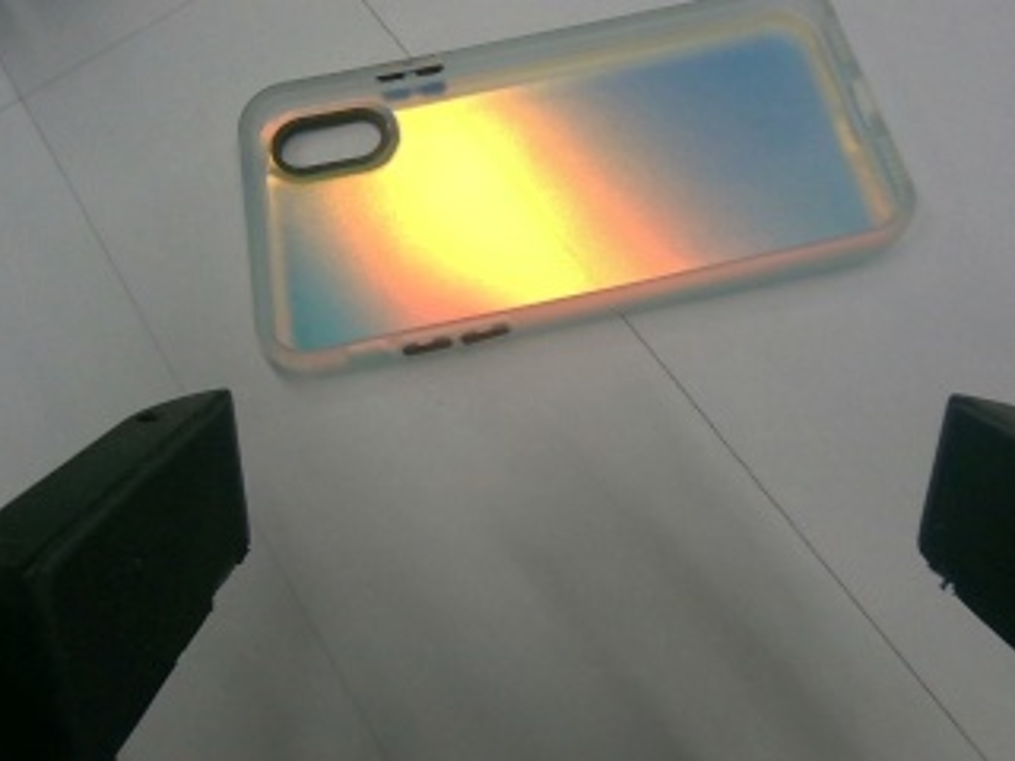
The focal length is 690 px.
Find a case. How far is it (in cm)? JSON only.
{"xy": [559, 175], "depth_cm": 16.8}
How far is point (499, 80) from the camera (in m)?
0.18
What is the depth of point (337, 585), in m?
0.14
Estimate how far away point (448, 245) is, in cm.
16.5
